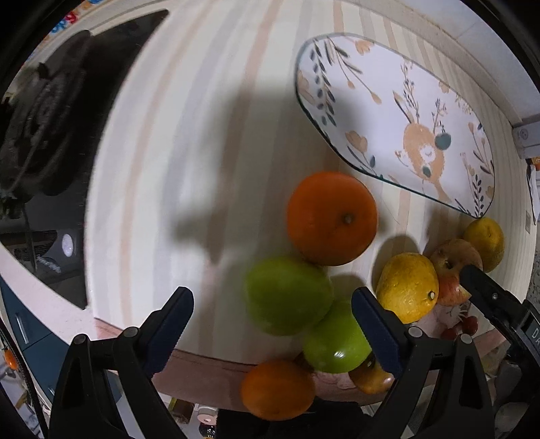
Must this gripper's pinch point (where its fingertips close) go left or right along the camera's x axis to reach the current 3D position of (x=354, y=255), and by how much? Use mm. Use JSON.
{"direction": "right", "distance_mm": 52}

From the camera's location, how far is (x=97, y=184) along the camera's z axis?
0.146 metres

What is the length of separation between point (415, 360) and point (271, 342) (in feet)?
0.461

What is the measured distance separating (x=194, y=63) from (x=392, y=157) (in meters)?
0.209

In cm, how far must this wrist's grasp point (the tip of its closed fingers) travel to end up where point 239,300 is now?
4.6

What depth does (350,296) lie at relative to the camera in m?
0.166

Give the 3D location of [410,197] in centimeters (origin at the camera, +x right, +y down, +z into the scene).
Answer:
(13.3, -3.0, 16.4)

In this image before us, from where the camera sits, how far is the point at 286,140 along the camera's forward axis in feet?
0.510

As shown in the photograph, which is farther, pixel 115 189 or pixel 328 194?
pixel 115 189

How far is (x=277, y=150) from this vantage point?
15.5 centimetres

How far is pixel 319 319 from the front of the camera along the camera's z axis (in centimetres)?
12.8

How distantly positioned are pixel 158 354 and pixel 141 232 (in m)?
0.121

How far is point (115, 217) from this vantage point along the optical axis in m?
0.150

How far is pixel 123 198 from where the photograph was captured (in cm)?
15.0

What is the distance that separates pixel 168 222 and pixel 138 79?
0.164 metres

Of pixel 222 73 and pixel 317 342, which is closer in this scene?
pixel 317 342

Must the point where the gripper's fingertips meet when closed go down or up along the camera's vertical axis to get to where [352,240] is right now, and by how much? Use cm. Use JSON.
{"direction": "up", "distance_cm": 2.8}

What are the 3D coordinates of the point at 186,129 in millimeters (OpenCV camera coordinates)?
(-72, -84, 150)

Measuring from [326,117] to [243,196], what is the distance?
9.2cm

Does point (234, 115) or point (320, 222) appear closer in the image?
point (320, 222)

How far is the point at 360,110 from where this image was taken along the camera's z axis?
0.490 feet

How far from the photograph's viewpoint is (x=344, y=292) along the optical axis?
165 millimetres

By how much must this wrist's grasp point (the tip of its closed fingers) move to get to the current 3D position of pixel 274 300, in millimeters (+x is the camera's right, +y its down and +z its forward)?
(2, 8, -12)

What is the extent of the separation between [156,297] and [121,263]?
47 mm

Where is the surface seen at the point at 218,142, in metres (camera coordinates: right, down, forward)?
(-0.043, -0.070, 0.152)
